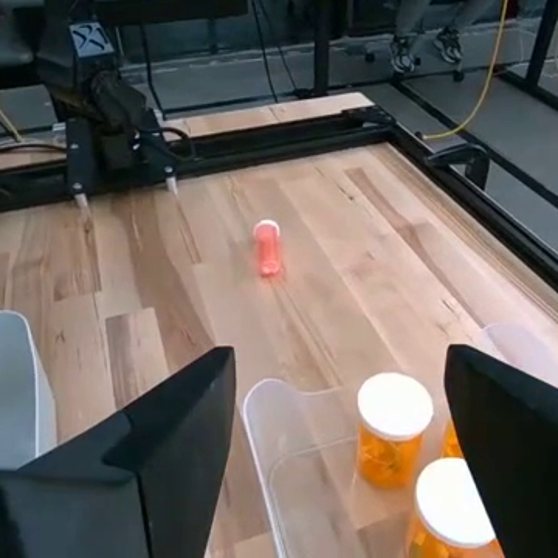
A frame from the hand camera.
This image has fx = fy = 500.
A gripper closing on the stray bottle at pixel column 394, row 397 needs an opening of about 0.038 m.
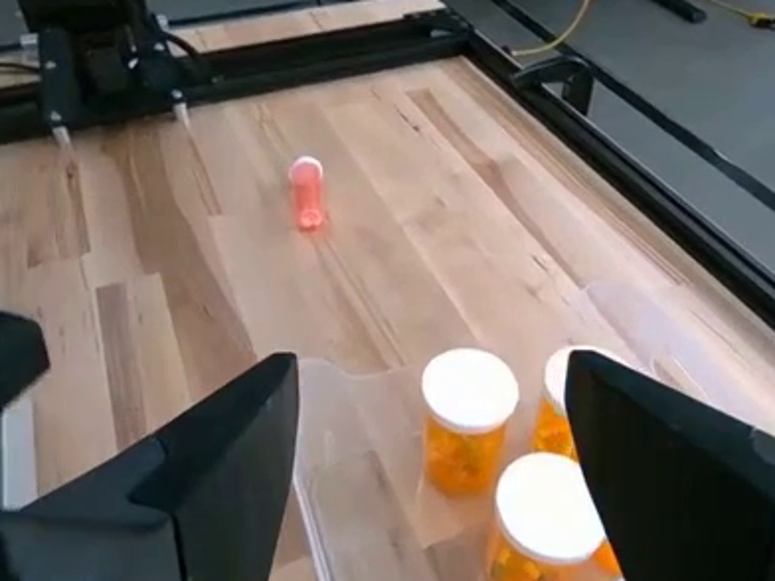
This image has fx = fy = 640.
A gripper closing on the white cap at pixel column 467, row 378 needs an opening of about 0.045 m.
